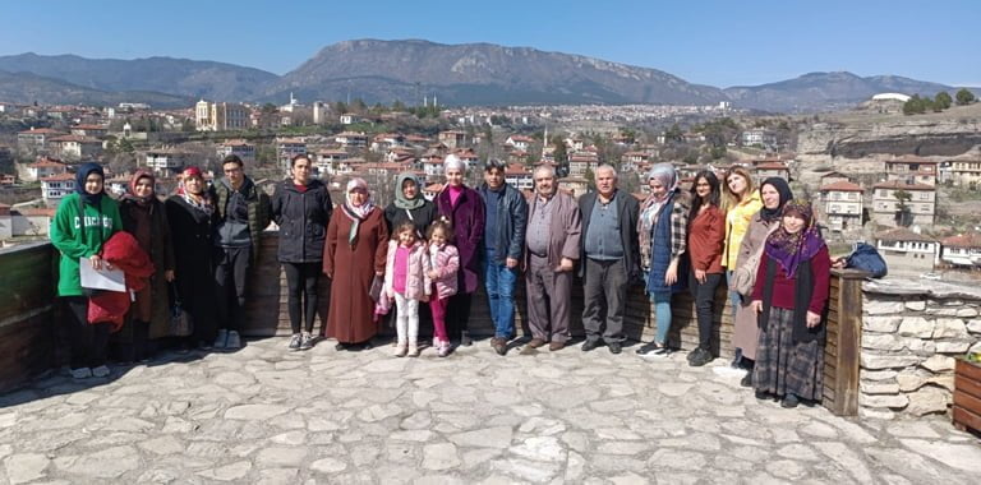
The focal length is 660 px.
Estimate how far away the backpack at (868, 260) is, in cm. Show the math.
Endpoints: (847, 256), (887, 271)
True size: about 23.8 cm
Size in the image = sqrt((887 - 847)^2 + (271 - 256)^2) = 43 px
Distance from the camera = focal length * true size / size in the image = 660 * 23.8 / 43 = 365.3 cm
